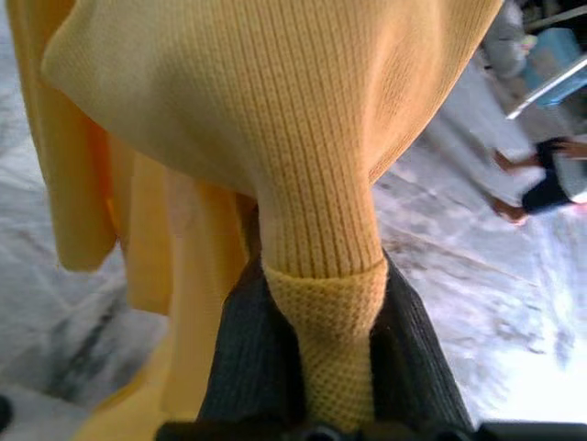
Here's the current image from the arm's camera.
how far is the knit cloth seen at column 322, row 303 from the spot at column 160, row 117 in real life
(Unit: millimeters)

47 mm.

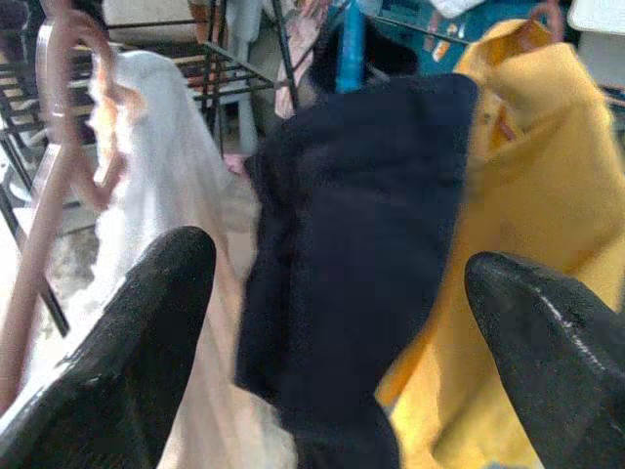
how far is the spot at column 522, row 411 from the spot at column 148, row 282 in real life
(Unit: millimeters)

75 mm.

